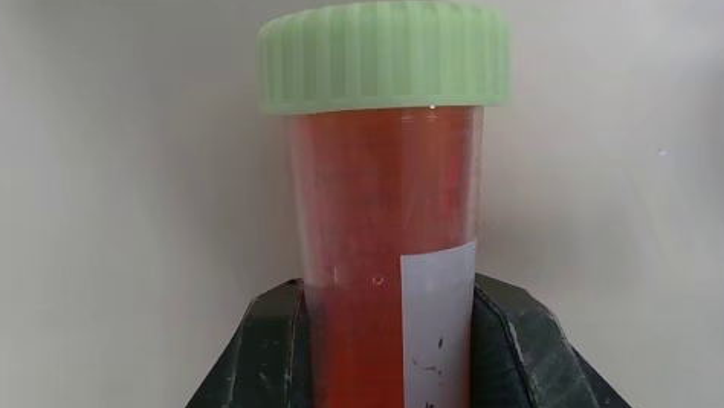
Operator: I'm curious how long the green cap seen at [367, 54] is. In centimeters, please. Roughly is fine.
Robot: 3 cm
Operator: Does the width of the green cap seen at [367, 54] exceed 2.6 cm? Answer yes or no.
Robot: no
